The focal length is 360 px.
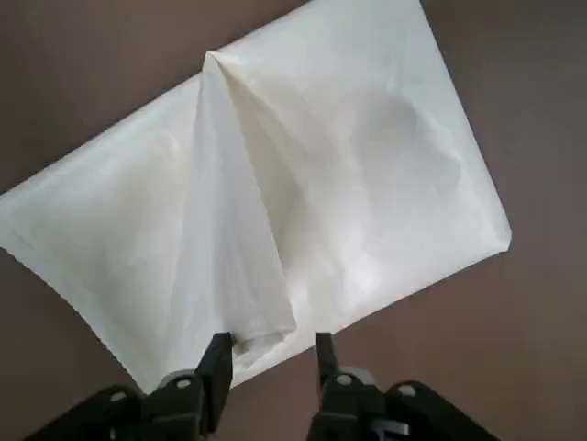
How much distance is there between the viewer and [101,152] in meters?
0.268

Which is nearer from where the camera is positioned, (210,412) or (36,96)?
(210,412)

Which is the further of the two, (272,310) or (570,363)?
(570,363)

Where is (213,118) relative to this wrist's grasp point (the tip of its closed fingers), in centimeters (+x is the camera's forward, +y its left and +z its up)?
(7.2, 4.4, 12.1)

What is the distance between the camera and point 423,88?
0.280 m

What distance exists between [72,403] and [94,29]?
0.320 metres

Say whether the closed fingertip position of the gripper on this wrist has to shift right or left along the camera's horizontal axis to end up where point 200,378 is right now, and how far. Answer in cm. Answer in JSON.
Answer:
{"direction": "left", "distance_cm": 2.2}

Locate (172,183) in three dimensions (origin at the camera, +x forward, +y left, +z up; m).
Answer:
(0.278, 0.095, 0.030)

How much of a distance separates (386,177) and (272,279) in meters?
0.163

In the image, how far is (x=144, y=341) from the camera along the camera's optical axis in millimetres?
310

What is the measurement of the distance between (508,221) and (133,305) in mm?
337

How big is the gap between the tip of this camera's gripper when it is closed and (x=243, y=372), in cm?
18.9

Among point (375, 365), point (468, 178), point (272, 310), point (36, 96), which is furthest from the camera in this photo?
point (375, 365)

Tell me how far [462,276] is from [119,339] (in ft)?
1.027

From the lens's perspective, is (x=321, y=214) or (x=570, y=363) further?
(x=570, y=363)

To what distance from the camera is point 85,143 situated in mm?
269

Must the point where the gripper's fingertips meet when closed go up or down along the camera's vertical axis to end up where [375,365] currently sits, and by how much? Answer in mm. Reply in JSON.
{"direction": "down", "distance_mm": 82}

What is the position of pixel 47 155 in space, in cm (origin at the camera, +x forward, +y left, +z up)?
(27.0, 19.0, 5.1)

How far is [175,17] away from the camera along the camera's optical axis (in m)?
0.255

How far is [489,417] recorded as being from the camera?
0.366m

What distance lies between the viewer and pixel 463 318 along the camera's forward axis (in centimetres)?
33.5

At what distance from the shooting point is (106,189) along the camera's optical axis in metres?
0.274

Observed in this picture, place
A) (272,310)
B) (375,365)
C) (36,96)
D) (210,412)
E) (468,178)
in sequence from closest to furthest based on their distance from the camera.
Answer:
(210,412), (272,310), (36,96), (468,178), (375,365)

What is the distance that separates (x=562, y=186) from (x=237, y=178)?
0.293 meters

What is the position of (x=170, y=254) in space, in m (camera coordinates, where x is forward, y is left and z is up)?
(0.292, 0.102, -0.026)

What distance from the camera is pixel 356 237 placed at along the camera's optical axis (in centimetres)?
30.2

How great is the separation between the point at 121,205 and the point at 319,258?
0.543 ft
